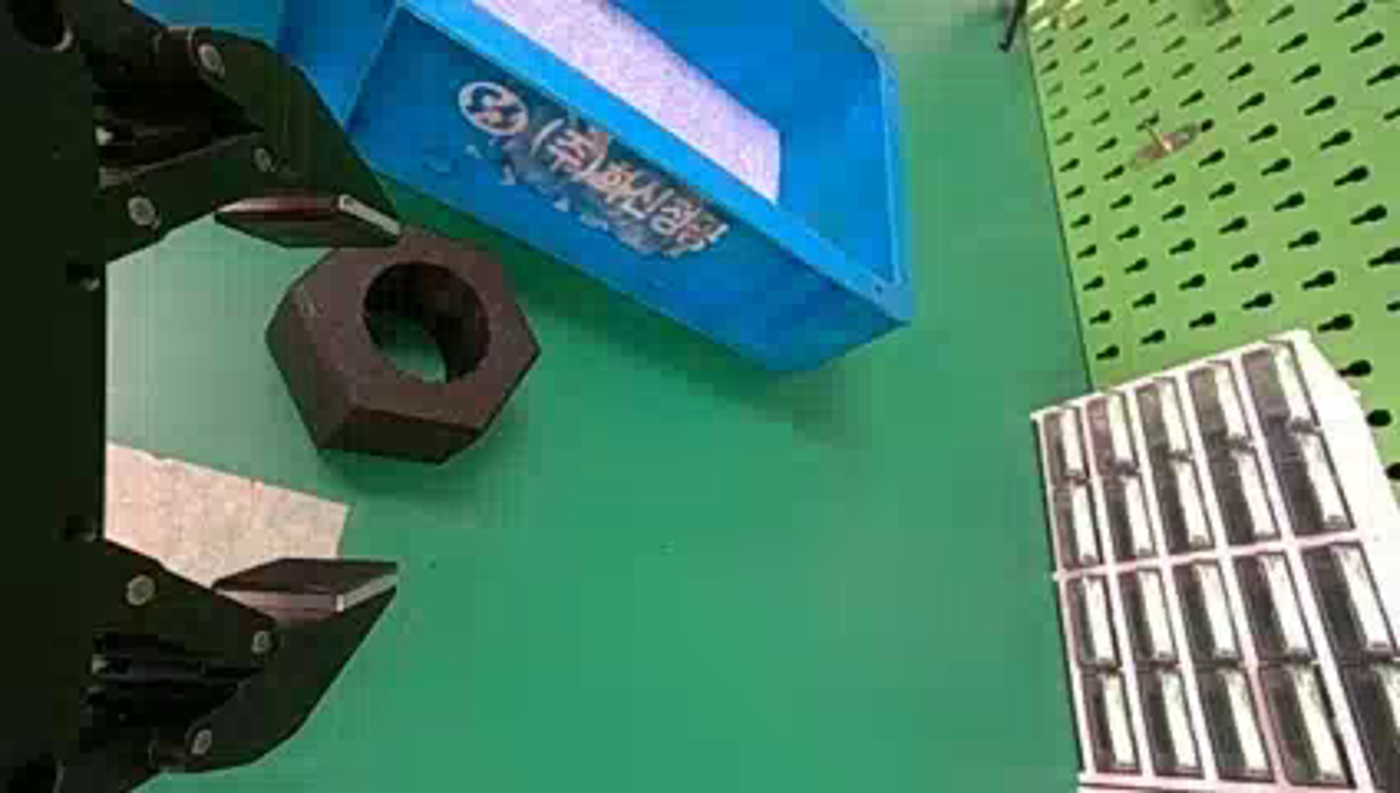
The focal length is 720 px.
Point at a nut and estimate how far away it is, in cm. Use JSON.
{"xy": [387, 414], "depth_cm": 25.8}
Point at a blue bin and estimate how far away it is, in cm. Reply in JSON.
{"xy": [480, 120], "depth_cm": 31.7}
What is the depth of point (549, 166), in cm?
34.1
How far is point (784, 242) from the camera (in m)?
0.355
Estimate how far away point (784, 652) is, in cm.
41.0
